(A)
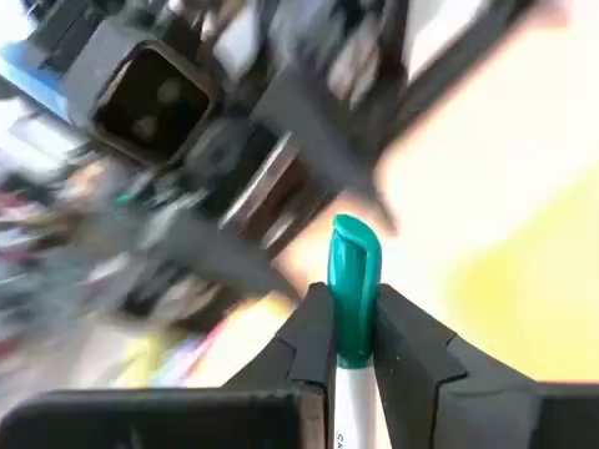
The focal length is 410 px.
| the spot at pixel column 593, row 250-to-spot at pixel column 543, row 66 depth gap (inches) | 5.7 |
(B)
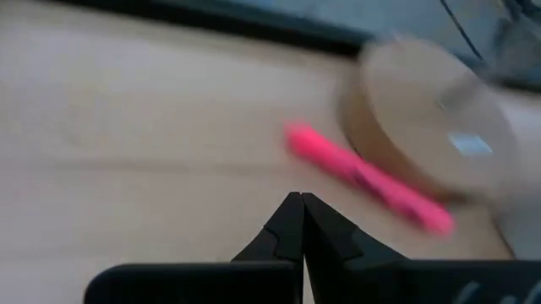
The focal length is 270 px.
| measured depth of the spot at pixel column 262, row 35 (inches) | 8.7 |
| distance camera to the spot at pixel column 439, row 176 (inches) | 6.6 |
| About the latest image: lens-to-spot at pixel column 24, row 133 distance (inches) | 5.2 |
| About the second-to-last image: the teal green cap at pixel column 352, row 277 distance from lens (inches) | 3.8 |
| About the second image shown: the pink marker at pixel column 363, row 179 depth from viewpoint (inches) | 6.9 |
